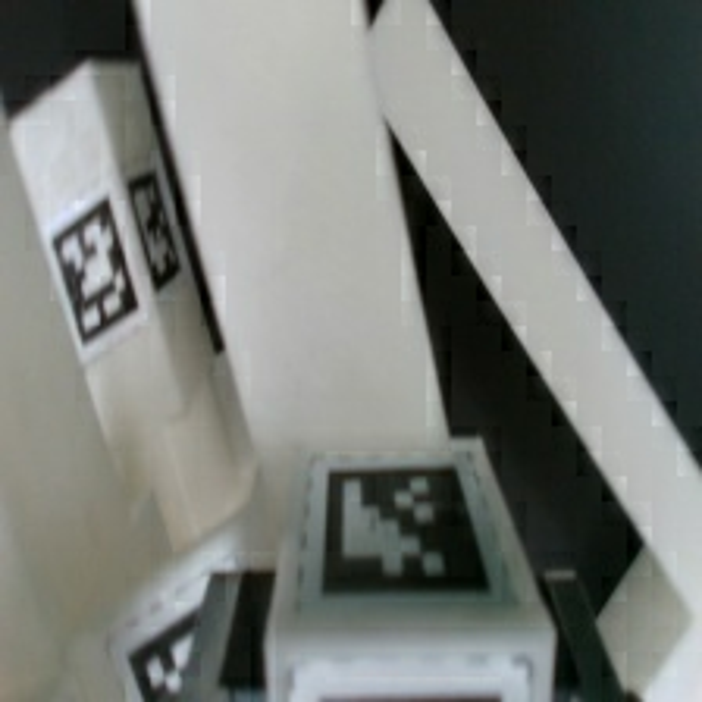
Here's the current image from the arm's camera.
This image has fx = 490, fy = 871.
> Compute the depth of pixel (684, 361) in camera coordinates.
7.2 inches
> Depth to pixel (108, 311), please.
6.3 inches
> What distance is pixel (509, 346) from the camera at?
7.3 inches
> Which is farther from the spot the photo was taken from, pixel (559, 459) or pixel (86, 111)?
Pixel (559, 459)
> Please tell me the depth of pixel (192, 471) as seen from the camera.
6.5 inches
